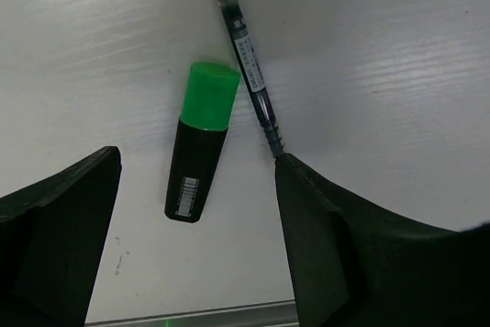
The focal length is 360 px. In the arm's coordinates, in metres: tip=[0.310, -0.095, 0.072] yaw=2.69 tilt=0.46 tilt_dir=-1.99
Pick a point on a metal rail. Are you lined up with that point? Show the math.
Metal rail: at (192, 321)
Where the gripper would land: (200, 114)
Error right in the image ≈ -0.010 m
Error up in the image ≈ -0.196 m
Image right, in the arm's axes = (cos(yaw), sin(yaw)) = (cos(2.69), sin(2.69)) = (-0.900, 0.436)
Image up, in the arm's axes = (-sin(yaw), cos(yaw)) = (-0.436, -0.900)
Move = error right * image right + error up * image up = -0.010 * (-0.900, 0.436) + (-0.196) * (-0.436, -0.900) = (0.094, 0.172) m
New position = tip + move = (0.310, -0.095) + (0.094, 0.172) = (0.404, 0.077) m
Distance to move = sqrt(0.094^2 + 0.172^2) = 0.196 m
Lined up (within 0.02 m)? 0.196 >= 0.02, so no
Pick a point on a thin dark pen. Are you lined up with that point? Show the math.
Thin dark pen: at (249, 67)
Where the gripper would land: (200, 114)
Error right in the image ≈ 0.025 m
Error up in the image ≈ 0.023 m
Image right, in the arm's axes = (cos(yaw), sin(yaw)) = (cos(2.69), sin(2.69)) = (-0.900, 0.436)
Image up, in the arm's axes = (-sin(yaw), cos(yaw)) = (-0.436, -0.900)
Move = error right * image right + error up * image up = 0.025 * (-0.900, 0.436) + 0.023 * (-0.436, -0.900) = (-0.033, -0.010) m
New position = tip + move = (0.310, -0.095) + (-0.033, -0.010) = (0.277, -0.105) m
Distance to move = sqrt((-0.033)^2 + (-0.010)^2) = 0.034 m
Lined up (within 0.02 m)? 0.034 >= 0.02, so no
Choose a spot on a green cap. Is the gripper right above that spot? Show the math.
Green cap: at (210, 97)
Where the gripper would land: (200, 114)
Error right in the image ≈ 0.005 m
Error up in the image ≈ 0.009 m
Image right, in the arm's axes = (cos(yaw), sin(yaw)) = (cos(2.69), sin(2.69)) = (-0.900, 0.436)
Image up, in the arm's axes = (-sin(yaw), cos(yaw)) = (-0.436, -0.900)
Move = error right * image right + error up * image up = 0.005 * (-0.900, 0.436) + 0.009 * (-0.436, -0.900) = (-0.008, -0.006) m
New position = tip + move = (0.310, -0.095) + (-0.008, -0.006) = (0.302, -0.101) m
Distance to move = sqrt((-0.008)^2 + (-0.006)^2) = 0.010 m
Lined up (within 0.02 m)? 0.010 < 0.02, so yes
